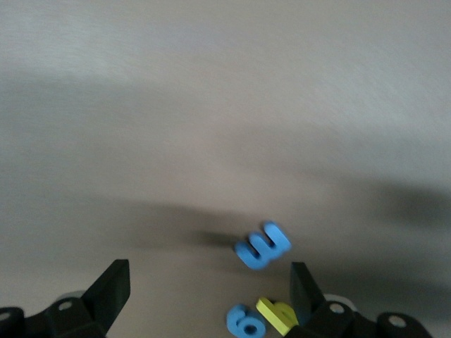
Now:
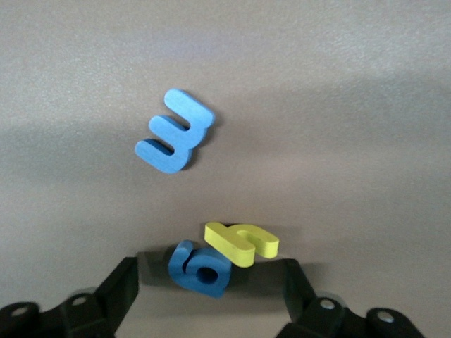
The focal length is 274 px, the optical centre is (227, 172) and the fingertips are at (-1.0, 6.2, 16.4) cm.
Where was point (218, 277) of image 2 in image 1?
[257, 332]
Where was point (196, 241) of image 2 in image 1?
[249, 306]
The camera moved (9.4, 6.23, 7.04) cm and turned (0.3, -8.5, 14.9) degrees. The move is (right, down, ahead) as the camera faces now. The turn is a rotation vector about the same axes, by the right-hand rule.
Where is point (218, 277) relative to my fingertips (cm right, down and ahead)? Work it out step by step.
Same point in image 1: (257, 332)
Lens distortion: small
With the camera's turn undone = (257, 332) rotated by (-0.3, 8.5, -14.9) degrees = (342, 321)
Shift in x = 342 − 218 = 124 px
Pixels from centre = 342 − 227 = 115 px
Depth = (focal length × move right − pixels from centre × move ahead) / shift = (274 × 9.4 − 115 × 7.04) / 124 = (2575.6 − 809.6) / 124 = 1766 / 124 = 14.2 cm
Right of the camera = (x − centre x) × depth / focal length = (218 − 227) × 14.2 / 274 = -0.5 cm
Down from the camera = (y − centre y) × depth / focal length = (277 − 172) × 14.2 / 274 = 5.4 cm
Offset = (right, down, depth) − fingertips = (-0.5, 5.4, 14.2) − (-1.0, 6.2, 16.4) = (0.5, -0.8, -2.2) cm
Would closing now pinch that exact spot? yes
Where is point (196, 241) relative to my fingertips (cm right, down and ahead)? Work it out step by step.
Same point in image 1: (249, 306)
Lens distortion: small
With the camera's turn undone = (249, 306) rotated by (-0.3, 8.5, -14.9) degrees = (326, 296)
Shift in x = 326 − 196 = 130 px
Pixels from centre = 326 − 227 = 99 px
Depth = (focal length × move right − pixels from centre × move ahead) / shift = (274 × 9.4 − 99 × 7.04) / 130 = (2575.6 − 696.96) / 130 = 1878.64 / 130 = 14.5 cm
Right of the camera = (x − centre x) × depth / focal length = (196 − 227) × 14.5 / 274 = -1.6 cm
Down from the camera = (y − centre y) × depth / focal length = (241 − 172) × 14.5 / 274 = 3.7 cm
Offset = (right, down, depth) − fingertips = (-1.6, 3.7, 14.5) − (-1.0, 6.2, 16.4) = (-0.6, -2.5, -1.9) cm
Would closing now pinch that exact spot? no
